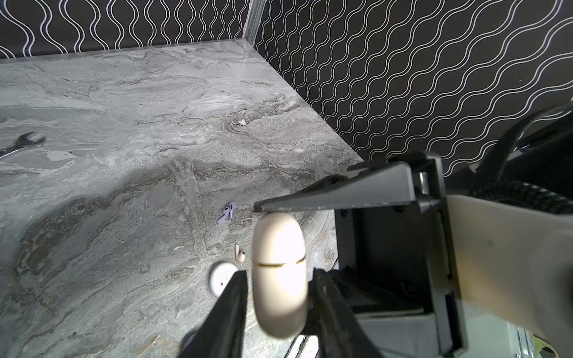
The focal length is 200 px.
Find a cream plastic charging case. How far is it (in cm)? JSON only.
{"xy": [279, 260], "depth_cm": 7.6}
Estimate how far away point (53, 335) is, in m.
0.24
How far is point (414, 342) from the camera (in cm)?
9.3
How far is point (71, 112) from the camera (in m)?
0.38
